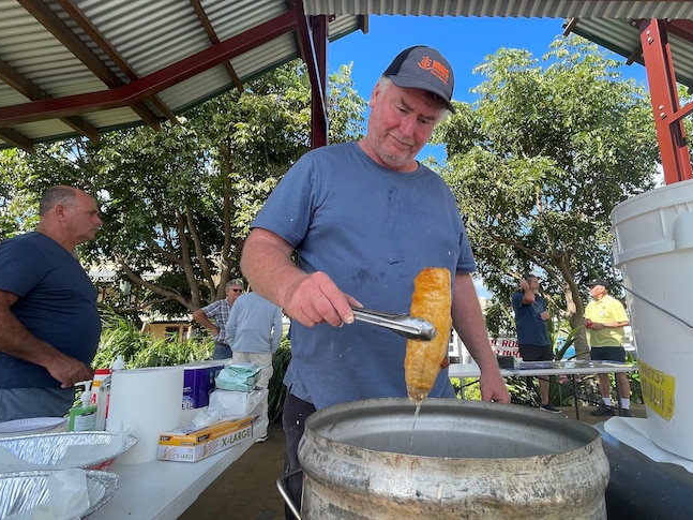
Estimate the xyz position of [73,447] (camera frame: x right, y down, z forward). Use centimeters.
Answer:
(-75, 52, 130)

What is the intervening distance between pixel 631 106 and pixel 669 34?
333 inches

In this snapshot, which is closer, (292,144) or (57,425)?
(57,425)

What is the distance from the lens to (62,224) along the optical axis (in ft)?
8.55

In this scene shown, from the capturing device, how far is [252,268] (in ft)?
3.99

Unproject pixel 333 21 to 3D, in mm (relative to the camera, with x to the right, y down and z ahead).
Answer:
(-150, -2967, 5686)

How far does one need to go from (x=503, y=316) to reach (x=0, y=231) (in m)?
12.3

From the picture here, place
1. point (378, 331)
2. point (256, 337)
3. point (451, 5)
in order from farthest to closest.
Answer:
point (256, 337) → point (451, 5) → point (378, 331)

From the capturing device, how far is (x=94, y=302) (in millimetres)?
2631

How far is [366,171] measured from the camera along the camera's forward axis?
1.43m

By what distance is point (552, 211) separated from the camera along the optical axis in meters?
10.9

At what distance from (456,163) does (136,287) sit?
9.17m

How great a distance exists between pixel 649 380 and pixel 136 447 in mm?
1488

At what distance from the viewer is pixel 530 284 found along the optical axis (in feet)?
23.3

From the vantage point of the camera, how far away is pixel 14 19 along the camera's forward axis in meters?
3.09

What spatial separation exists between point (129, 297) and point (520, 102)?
1160 cm

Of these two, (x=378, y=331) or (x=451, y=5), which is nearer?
(x=378, y=331)

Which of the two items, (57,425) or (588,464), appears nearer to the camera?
(588,464)

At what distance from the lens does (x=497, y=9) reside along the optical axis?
7.97 feet

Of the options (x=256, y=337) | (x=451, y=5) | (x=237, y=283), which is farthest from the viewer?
(x=237, y=283)

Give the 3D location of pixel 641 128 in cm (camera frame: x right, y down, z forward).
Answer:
(713, -319, 1050)

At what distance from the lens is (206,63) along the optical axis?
3924 mm

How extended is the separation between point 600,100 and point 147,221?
10661 mm
